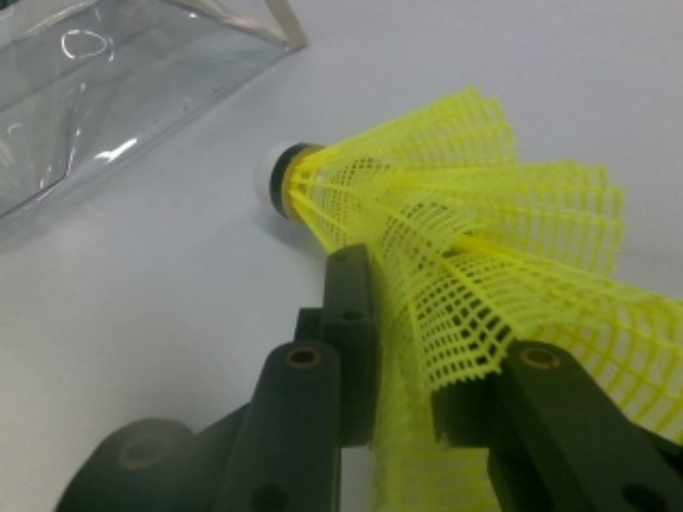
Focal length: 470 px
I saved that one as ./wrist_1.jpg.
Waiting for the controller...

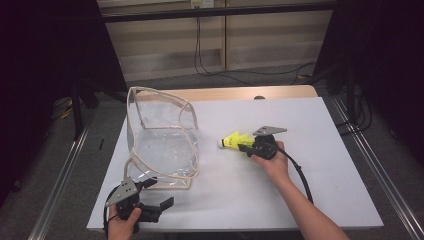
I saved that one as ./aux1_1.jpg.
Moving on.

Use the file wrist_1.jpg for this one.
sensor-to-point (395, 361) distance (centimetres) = 8.3
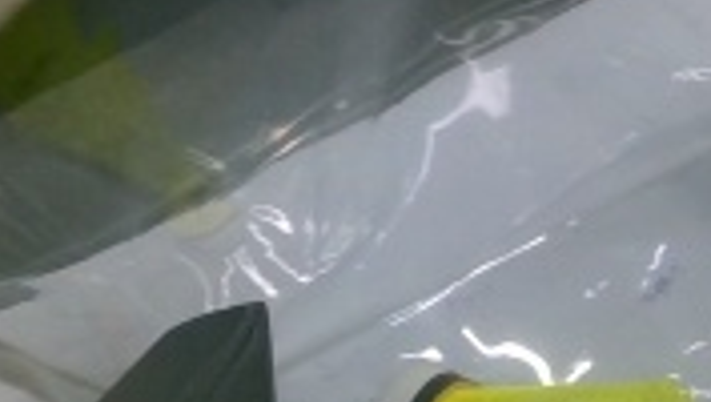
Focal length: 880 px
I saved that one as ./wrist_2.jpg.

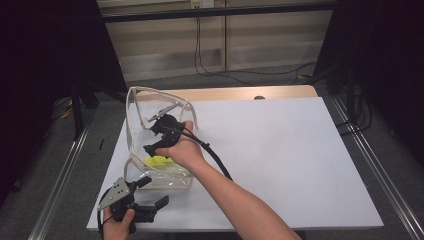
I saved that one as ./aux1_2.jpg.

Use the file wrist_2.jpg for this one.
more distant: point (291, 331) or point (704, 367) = point (291, 331)
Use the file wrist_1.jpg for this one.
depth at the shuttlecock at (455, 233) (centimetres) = 9.6
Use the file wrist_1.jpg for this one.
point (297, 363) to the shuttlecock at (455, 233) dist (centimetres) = 4.5
